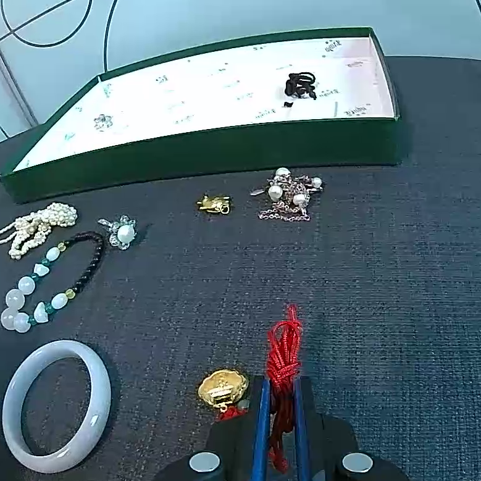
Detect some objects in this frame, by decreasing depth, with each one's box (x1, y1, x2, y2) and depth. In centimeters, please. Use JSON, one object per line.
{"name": "black cord", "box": [285, 72, 316, 100], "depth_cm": 29.2}
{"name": "gold pendant", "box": [196, 194, 230, 214], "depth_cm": 22.0}
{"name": "silver pearl necklace", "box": [251, 167, 324, 222], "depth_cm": 21.2}
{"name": "white pearl earring", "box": [98, 215, 136, 250], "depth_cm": 20.9}
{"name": "black and white bead bracelet", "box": [1, 232, 106, 333], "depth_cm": 19.1}
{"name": "gold pendant", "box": [198, 369, 249, 412], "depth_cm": 15.0}
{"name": "white jade bangle", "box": [2, 340, 111, 474], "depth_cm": 13.7}

